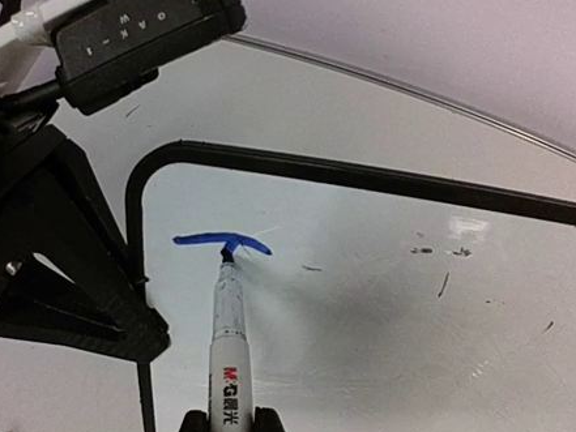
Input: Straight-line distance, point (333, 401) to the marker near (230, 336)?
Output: roughly 7.2 cm
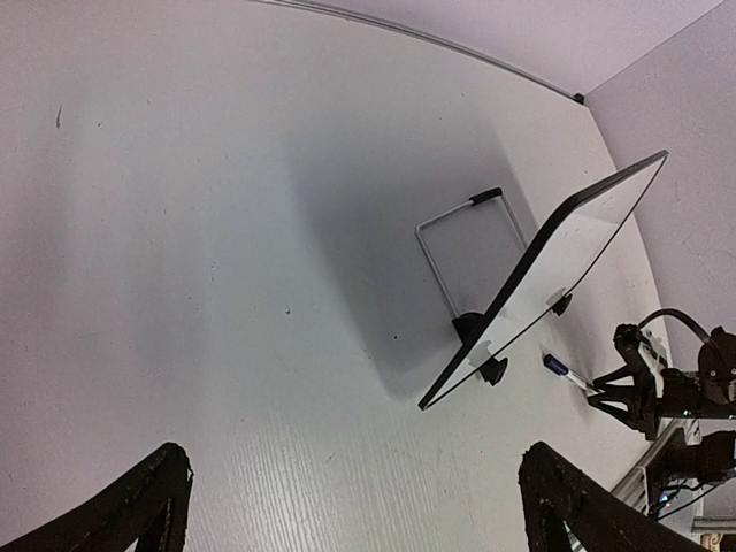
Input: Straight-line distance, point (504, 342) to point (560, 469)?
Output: roughly 26.4 cm
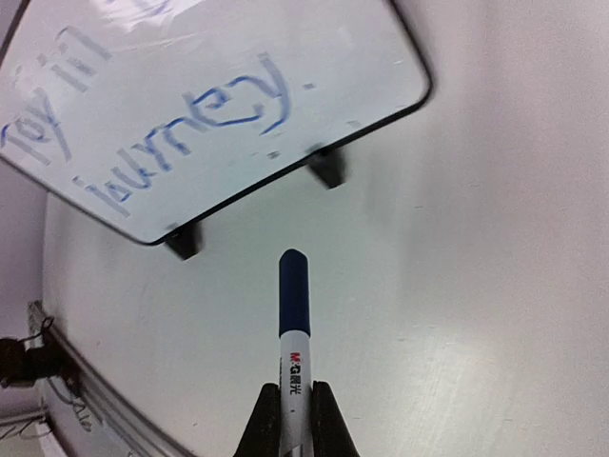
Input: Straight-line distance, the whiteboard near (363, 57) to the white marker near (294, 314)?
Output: roughly 13.0 cm
